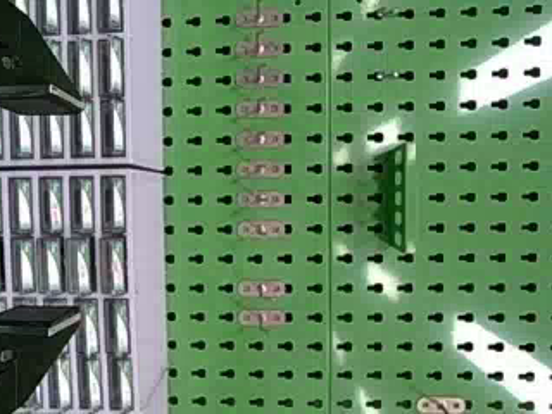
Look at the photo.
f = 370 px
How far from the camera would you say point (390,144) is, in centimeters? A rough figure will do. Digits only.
63
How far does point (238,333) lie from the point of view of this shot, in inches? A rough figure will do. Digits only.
25
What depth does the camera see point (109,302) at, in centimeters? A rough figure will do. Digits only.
47
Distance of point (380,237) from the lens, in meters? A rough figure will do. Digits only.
0.63
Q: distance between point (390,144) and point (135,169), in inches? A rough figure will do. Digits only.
16
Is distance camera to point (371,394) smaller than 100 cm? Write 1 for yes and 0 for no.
1
